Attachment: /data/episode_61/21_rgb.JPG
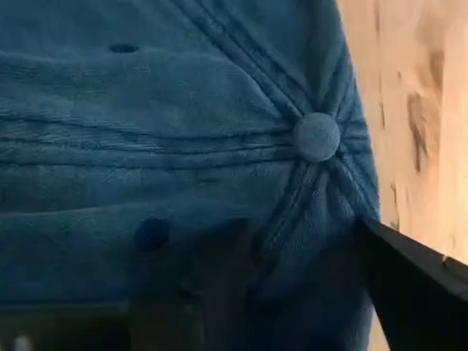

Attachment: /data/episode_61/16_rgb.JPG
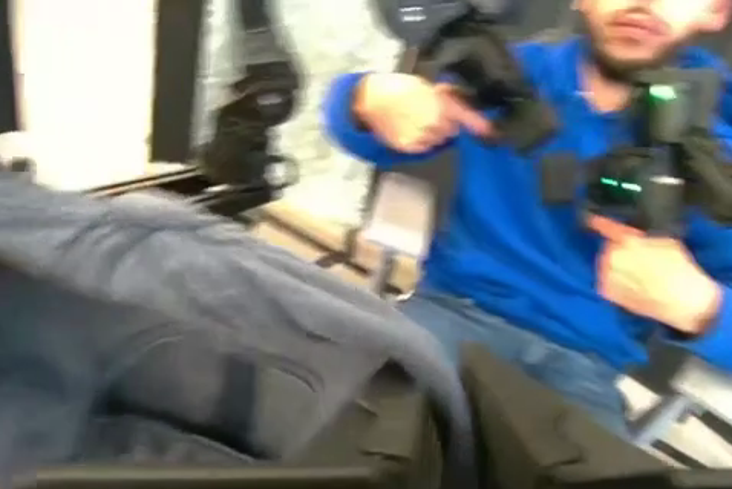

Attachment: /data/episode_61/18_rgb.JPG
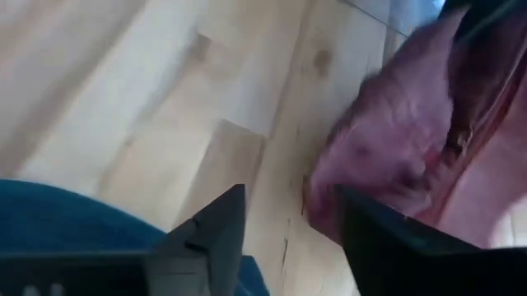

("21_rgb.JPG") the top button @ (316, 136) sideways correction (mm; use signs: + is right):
3
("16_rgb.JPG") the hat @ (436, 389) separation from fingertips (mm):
24
